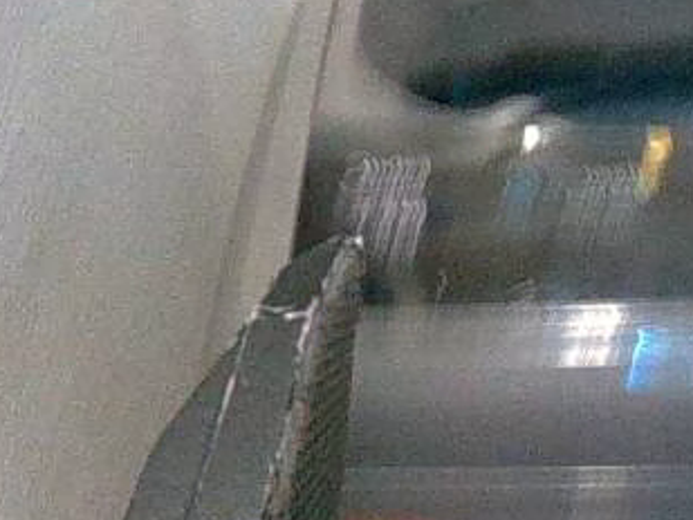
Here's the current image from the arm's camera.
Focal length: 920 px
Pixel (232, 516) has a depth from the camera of 7 centimeters.
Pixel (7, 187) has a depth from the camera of 36 centimeters.
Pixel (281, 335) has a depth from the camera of 9 centimeters.
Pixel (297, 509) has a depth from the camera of 8 centimeters.
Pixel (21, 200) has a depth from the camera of 37 centimeters.
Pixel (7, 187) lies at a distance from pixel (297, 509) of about 31 centimeters.
